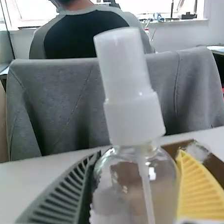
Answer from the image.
farther object (the spot at column 17, row 140 | the thin dip tube near column 145, row 192): the spot at column 17, row 140
farther from lens, the spot at column 54, row 192 or the spot at column 194, row 81: the spot at column 194, row 81
the spot at column 156, row 184 range from camera: 9.0 cm
Euclidean the spot at column 199, row 139–the thin dip tube near column 145, row 192: 43.2 cm
the spot at column 44, row 144 range from camera: 54.3 cm
distance the spot at column 172, row 40 to the spot at column 17, row 140: 188.7 cm
depth reading for the spot at column 172, row 40: 206.3 cm
